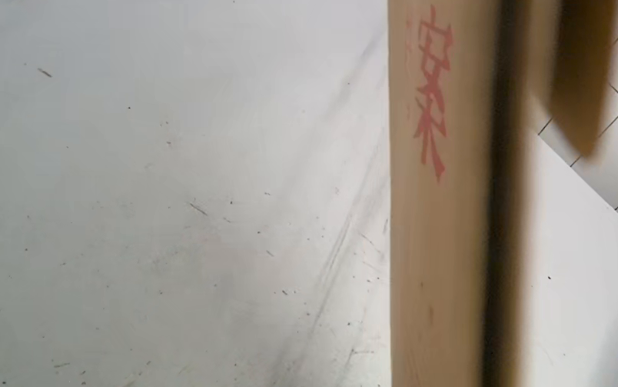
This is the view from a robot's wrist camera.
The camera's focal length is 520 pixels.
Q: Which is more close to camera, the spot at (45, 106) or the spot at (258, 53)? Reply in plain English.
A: Pretty sure it's the spot at (45, 106).
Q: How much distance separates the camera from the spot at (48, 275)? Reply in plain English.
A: The depth is 360 millimeters.
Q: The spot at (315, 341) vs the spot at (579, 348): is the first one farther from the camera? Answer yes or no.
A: No
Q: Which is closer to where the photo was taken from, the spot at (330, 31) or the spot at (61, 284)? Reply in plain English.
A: The spot at (61, 284).
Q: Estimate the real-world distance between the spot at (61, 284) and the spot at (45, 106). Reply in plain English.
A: Close to 130 millimeters.
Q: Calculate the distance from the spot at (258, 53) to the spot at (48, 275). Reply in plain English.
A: About 252 millimeters apart.
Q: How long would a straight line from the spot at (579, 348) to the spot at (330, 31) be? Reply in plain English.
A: Close to 397 millimeters.
